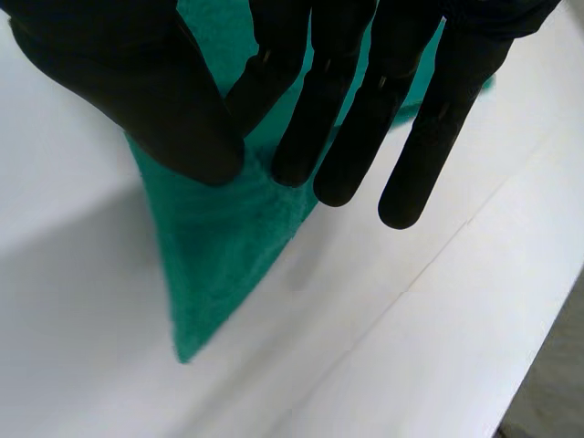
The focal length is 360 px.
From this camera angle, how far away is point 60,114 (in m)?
0.181

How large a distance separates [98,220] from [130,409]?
0.096 metres

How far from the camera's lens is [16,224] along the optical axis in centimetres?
17.3

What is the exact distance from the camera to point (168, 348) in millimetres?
189

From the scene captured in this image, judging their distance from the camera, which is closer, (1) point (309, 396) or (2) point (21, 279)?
(2) point (21, 279)

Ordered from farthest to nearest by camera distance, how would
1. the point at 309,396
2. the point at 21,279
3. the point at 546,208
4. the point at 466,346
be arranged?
the point at 546,208, the point at 466,346, the point at 309,396, the point at 21,279

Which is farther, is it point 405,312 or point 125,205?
point 405,312

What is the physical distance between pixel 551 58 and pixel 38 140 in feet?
1.871

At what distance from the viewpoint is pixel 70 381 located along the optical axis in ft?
0.553

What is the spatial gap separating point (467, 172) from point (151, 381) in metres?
0.300

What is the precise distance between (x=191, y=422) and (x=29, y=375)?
0.080 meters

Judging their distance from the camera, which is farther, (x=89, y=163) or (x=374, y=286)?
(x=374, y=286)

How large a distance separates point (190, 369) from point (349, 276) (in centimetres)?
11.8

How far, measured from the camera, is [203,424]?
19.0 cm

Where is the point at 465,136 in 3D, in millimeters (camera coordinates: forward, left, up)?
(335, -166, 75)

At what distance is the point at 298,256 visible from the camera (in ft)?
0.767

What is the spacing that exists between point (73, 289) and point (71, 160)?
65mm

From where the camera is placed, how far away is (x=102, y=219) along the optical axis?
183 mm

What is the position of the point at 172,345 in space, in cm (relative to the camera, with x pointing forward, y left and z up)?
(19.0, 6.2, -6.9)

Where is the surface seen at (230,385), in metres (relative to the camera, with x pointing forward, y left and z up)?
(0.201, 0.033, -0.095)

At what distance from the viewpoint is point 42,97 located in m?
0.178

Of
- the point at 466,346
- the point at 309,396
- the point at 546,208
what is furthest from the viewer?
the point at 546,208

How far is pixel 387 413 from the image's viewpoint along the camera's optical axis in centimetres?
24.5
